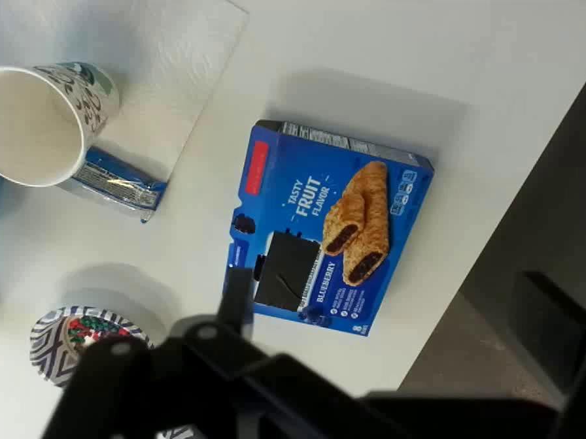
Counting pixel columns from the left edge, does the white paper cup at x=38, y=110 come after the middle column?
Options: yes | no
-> no
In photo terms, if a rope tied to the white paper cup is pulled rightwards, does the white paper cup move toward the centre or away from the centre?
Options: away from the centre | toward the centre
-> toward the centre
